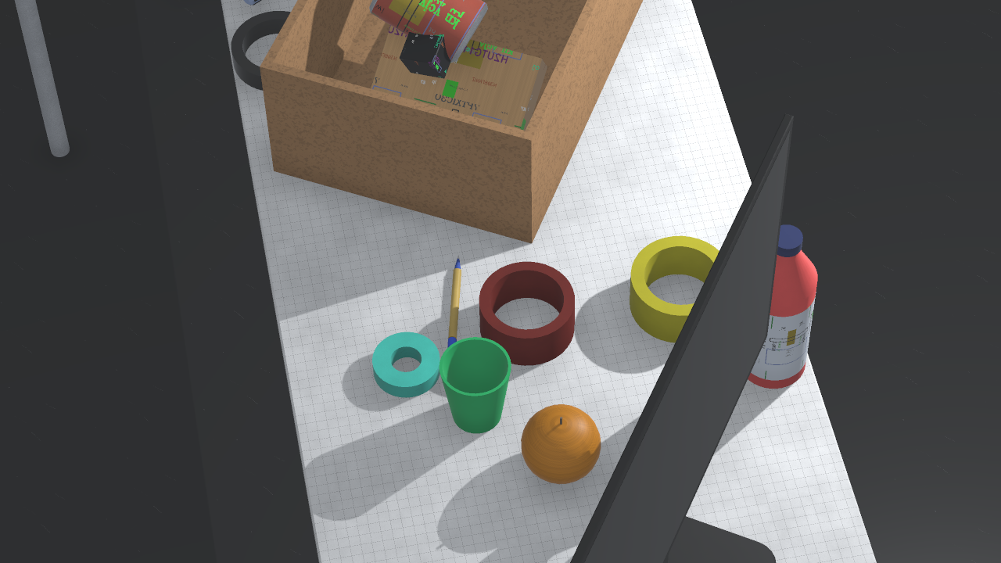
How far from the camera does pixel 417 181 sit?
8.801 feet

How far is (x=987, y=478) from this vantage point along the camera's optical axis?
134.61 inches

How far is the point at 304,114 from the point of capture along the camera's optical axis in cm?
266.2

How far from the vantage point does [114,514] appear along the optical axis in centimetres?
340.3

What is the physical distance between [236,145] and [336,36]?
1.01 metres

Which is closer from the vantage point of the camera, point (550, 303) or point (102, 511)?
point (550, 303)

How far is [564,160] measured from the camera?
273.6 centimetres

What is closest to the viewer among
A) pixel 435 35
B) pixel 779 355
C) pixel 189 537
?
pixel 779 355

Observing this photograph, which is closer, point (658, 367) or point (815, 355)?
point (658, 367)

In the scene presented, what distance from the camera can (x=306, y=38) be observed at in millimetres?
2711

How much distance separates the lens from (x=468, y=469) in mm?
2523

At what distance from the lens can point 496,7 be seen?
2.90 metres

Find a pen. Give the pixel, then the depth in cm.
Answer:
(454, 303), 263.7 cm

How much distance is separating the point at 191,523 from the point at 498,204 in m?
0.93

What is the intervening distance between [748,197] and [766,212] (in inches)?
3.26

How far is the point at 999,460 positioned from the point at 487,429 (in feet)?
3.71

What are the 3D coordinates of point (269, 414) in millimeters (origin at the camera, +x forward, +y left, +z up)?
(3499, 320, -184)

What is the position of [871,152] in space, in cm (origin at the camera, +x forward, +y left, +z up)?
(376.9, -55.4, 19.3)
